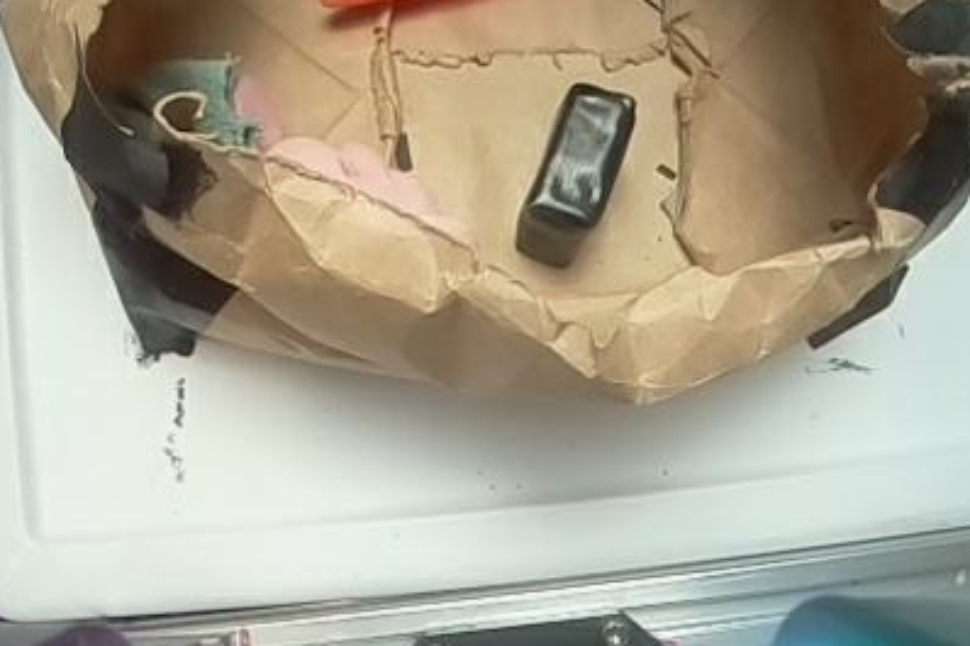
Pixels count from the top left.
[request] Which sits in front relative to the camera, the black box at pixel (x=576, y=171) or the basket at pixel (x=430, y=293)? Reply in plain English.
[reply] The basket is closest.
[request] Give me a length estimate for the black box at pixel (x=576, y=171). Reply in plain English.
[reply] Estimated 5.7 cm.
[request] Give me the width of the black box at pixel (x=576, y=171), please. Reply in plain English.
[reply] Best guess: 2.3 cm.
